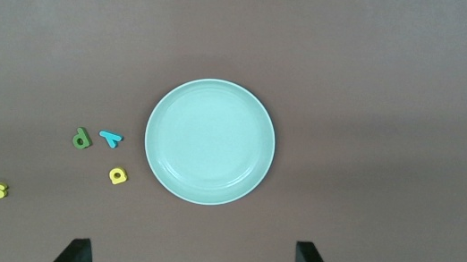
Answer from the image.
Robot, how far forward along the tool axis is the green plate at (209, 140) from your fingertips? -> approximately 0.387 metres
